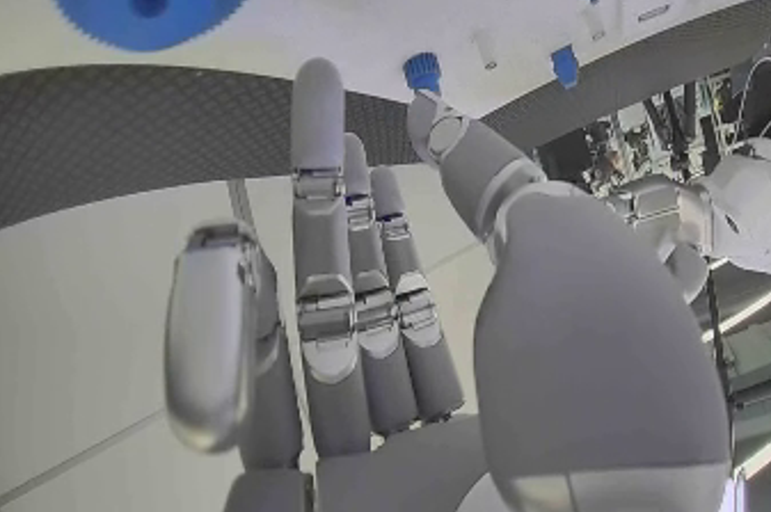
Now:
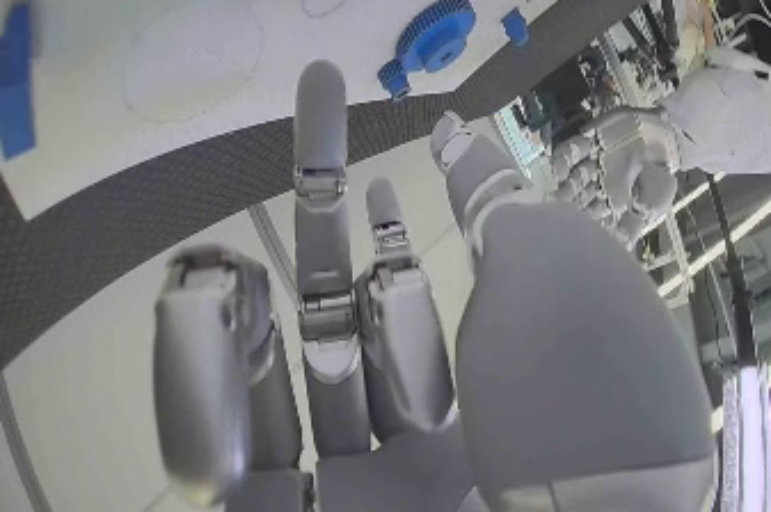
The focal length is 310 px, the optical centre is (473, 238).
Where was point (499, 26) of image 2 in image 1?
[548, 59]
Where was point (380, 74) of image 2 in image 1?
[408, 65]
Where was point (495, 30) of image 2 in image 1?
[542, 62]
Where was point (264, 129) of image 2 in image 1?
[249, 86]
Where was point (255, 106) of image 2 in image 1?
[241, 45]
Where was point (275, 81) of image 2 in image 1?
[274, 17]
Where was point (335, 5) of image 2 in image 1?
out of view
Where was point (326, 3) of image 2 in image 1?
out of view
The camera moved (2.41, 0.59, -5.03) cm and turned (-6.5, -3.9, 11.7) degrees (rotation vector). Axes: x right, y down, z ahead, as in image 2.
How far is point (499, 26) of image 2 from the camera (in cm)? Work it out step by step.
Same point in image 1: (548, 59)
Lens distortion: too large to triangulate
Depth ≈ 27.8 cm
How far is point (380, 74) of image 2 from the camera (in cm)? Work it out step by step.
Same point in image 1: (408, 65)
Lens distortion: too large to triangulate
Depth ≈ 21.9 cm
